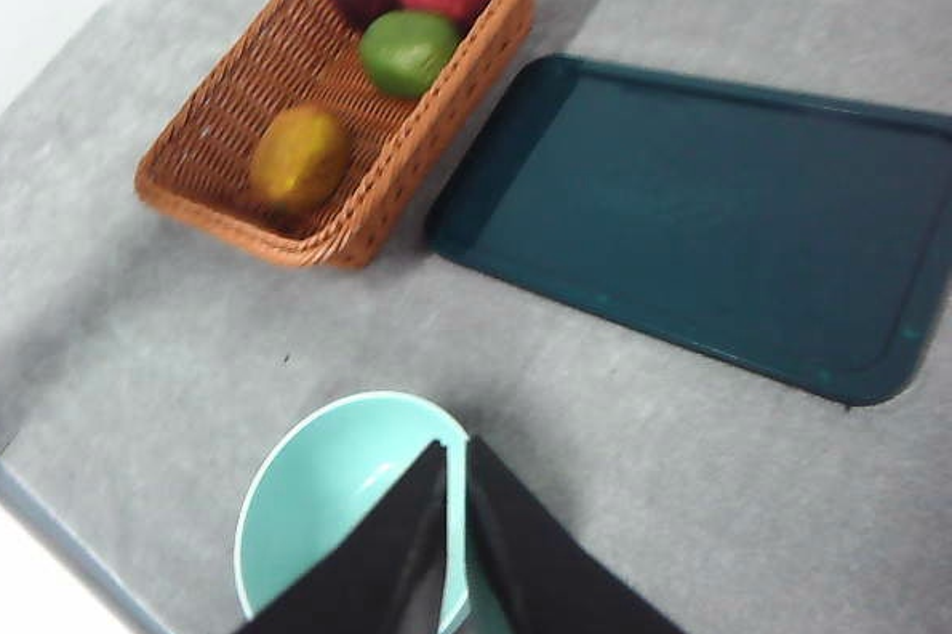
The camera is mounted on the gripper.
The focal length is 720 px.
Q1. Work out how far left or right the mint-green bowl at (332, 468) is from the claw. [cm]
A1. 6.3 centimetres left

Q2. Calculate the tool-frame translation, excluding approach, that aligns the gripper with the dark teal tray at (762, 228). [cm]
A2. 15.7 centimetres right, 3.2 centimetres down

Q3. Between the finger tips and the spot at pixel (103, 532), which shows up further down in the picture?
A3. the spot at pixel (103, 532)

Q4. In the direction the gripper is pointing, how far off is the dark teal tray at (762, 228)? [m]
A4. 0.251 metres

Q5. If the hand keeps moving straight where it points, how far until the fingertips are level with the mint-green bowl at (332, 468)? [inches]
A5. 8.2 inches

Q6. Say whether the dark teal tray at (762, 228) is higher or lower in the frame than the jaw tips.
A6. higher

